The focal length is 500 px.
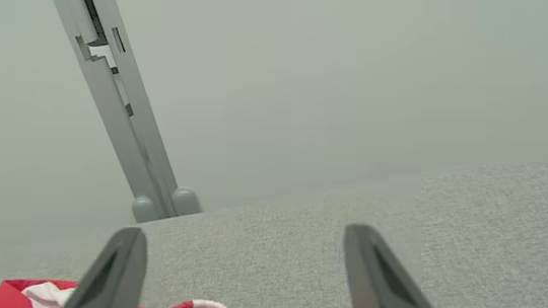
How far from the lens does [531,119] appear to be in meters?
0.740

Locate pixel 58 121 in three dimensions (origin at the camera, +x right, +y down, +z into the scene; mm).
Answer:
(-324, -48, 740)

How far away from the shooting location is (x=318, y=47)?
0.697 metres

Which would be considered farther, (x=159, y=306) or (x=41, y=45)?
(x=41, y=45)

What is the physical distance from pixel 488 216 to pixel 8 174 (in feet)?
2.326

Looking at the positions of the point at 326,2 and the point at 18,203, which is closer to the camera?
the point at 326,2

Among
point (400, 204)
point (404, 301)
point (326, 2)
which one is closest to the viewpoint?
point (404, 301)

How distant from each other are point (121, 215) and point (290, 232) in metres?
0.499

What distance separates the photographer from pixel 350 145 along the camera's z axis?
0.755 meters

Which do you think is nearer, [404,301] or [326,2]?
[404,301]

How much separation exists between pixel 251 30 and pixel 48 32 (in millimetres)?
283

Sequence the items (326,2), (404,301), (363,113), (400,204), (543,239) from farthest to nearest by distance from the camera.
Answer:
1. (363,113)
2. (326,2)
3. (400,204)
4. (543,239)
5. (404,301)

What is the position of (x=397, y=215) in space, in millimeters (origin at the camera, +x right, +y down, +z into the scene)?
(89, 45, 371)

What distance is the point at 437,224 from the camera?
0.350 metres

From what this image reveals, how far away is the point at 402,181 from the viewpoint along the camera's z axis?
16.62 inches

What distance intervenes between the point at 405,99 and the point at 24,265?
1.752 ft

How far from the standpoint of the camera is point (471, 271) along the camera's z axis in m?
0.298

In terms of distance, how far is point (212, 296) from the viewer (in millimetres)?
319

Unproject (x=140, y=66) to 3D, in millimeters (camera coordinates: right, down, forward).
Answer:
(-187, -123, 709)

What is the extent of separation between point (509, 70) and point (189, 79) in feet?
1.412

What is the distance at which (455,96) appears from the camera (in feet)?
2.380

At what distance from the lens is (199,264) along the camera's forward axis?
358 mm

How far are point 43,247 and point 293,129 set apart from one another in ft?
1.323
